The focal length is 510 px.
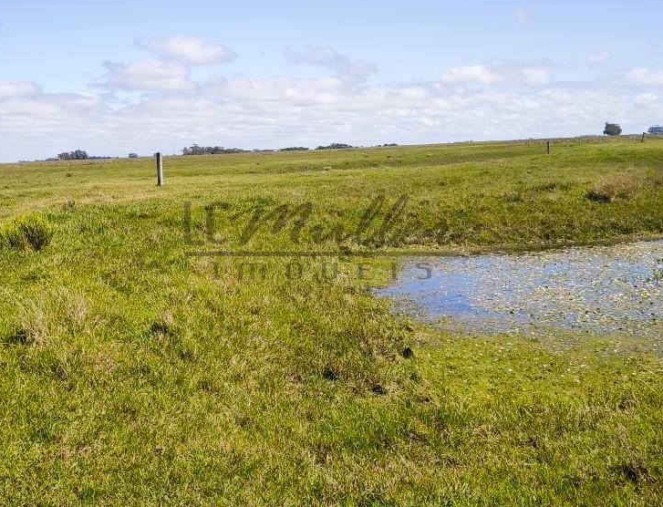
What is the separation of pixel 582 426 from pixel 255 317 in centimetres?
781

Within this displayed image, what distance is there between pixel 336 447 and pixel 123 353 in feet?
15.9

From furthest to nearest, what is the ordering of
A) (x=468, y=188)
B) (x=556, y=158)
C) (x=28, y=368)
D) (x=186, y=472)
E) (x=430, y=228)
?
(x=556, y=158) > (x=468, y=188) > (x=430, y=228) > (x=28, y=368) > (x=186, y=472)

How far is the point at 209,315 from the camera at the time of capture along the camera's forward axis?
1274 centimetres

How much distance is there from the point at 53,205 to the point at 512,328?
23.8m

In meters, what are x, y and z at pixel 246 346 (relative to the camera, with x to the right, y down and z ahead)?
(-1.91, 2.10, 11.53)

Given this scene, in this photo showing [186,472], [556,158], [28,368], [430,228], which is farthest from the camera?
[556,158]

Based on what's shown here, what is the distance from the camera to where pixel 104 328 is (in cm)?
1096

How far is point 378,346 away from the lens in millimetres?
12267

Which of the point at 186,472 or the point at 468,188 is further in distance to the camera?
the point at 468,188

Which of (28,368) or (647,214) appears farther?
(647,214)

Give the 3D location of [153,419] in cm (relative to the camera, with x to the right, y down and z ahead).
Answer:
(-289, 269, 833)

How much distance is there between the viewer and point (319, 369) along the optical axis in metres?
10.9

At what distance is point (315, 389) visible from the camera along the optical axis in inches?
398

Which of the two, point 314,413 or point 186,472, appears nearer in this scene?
point 186,472

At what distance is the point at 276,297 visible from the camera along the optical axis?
608 inches

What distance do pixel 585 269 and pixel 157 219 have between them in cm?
1944

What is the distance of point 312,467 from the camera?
24.4 ft

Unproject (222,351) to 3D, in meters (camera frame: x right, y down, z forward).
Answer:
(-2.35, 2.12, 11.12)

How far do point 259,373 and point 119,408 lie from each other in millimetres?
2824

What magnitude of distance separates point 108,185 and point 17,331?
35.5 meters

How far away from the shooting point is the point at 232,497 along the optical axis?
6679mm

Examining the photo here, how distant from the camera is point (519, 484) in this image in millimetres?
6963
